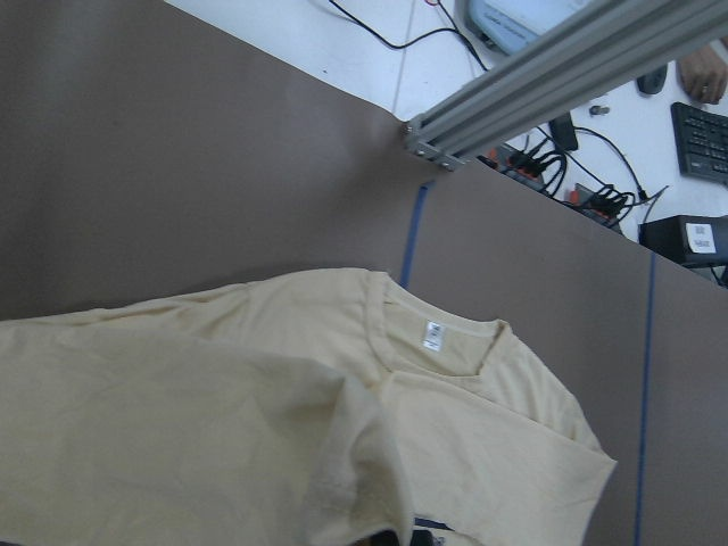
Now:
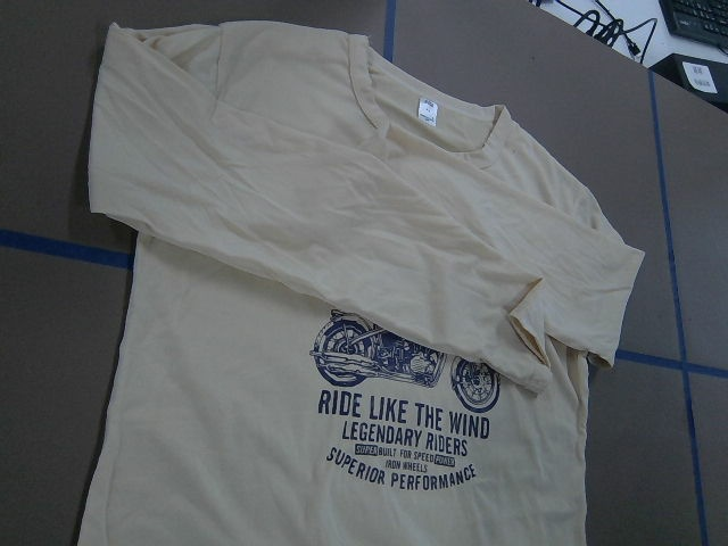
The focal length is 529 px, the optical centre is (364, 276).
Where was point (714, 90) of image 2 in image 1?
[713, 250]
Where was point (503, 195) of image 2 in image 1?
[492, 415]
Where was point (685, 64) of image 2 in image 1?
[688, 225]
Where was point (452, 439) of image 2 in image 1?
out of view
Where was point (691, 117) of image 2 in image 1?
[683, 299]
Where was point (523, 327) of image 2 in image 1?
out of view
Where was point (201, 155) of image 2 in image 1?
[215, 421]
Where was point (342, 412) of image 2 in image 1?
out of view
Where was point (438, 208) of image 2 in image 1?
[430, 442]
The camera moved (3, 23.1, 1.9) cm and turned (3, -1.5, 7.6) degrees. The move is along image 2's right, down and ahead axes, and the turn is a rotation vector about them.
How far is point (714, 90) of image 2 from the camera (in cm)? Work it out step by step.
Same point in image 1: (713, 250)
Lens distortion: small
Corrected for the turn = (713, 250) rotated by (-3, 1.5, -7.6) degrees = (727, 230)
Parallax in y = 230 - 90 = 140 px
Pixels from centre = 230 - 276 = -46 px
Depth = (focal length · move down - pixels from centre · move ahead) / parallax = (529 · 23.1 - (-46) · 1.9) / 140 = (12219.9 - (-87.4)) / 140 = 12307.3 / 140 = 87.9 cm
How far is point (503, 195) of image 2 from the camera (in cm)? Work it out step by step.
Same point in image 1: (492, 415)
Lens distortion: small
Corrected for the turn = (492, 415) rotated by (-3, 1.5, -7.6) degrees = (528, 426)
Parallax in y = 426 - 195 = 231 px
Pixels from centre = 426 - 276 = 150 px
Depth = (focal length · move down - pixels from centre · move ahead) / parallax = (529 · 23.1 - 150 · 1.9) / 231 = (12219.9 - 285) / 231 = 11934.9 / 231 = 51.7 cm
